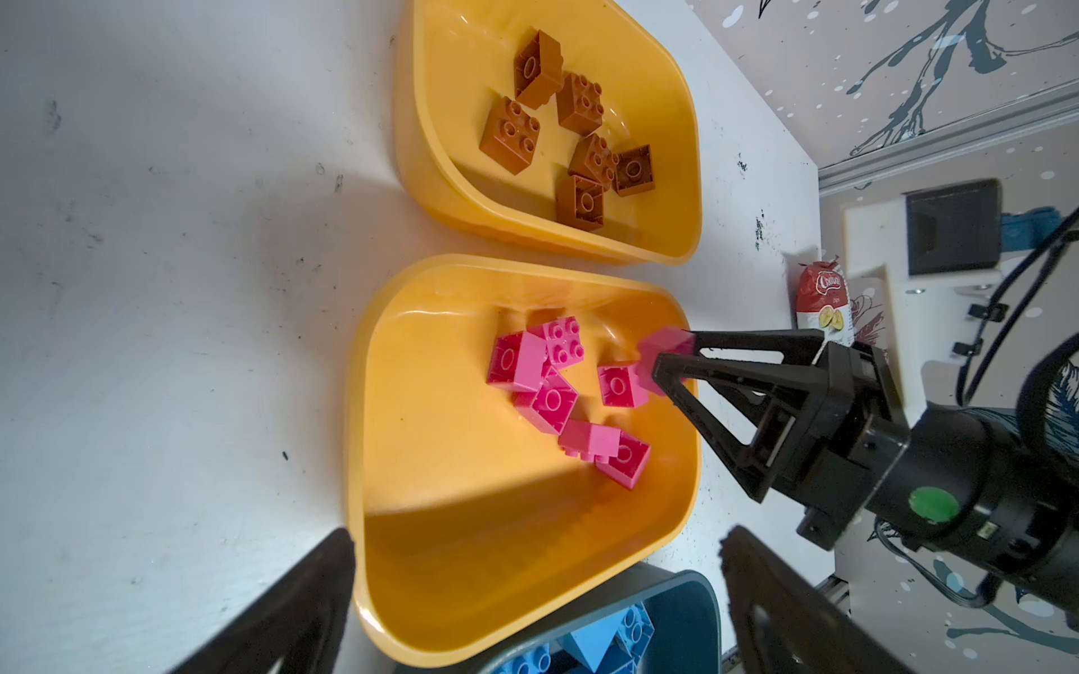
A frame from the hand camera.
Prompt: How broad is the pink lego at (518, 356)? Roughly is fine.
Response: 0.04 meters.

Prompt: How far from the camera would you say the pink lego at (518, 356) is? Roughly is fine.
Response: 0.23 meters.

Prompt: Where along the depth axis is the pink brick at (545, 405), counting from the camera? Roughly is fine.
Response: 0.25 meters.

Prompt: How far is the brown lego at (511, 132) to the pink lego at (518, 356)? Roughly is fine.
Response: 0.14 meters.

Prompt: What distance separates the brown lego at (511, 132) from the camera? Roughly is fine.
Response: 0.25 meters.

